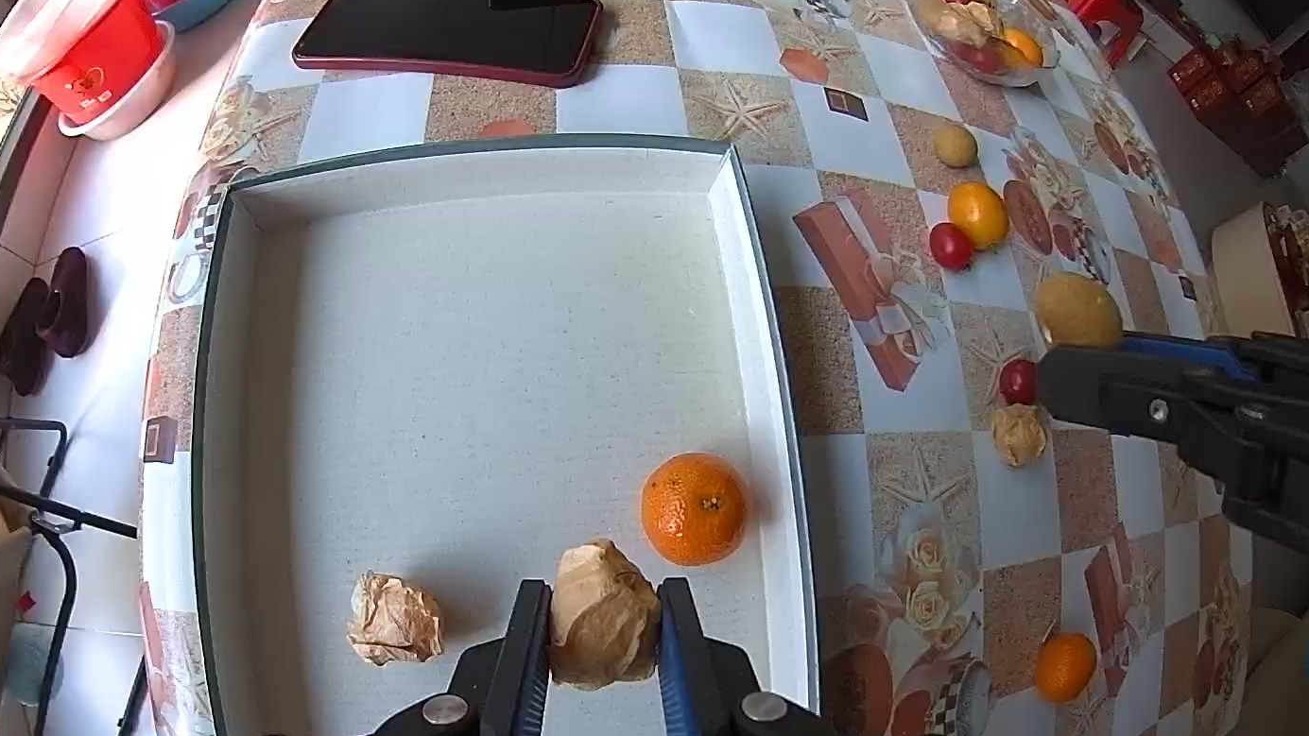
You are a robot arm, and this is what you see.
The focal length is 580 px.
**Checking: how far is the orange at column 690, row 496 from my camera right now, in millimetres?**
Approx. 178 millimetres.

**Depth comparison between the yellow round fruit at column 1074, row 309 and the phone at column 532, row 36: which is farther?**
The phone.

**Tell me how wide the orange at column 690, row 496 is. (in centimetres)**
Approx. 3.4 centimetres.

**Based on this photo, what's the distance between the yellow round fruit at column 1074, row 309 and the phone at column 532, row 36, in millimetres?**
Approx. 260 millimetres.

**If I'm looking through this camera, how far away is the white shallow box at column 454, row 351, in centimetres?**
Approx. 20.6 centimetres.

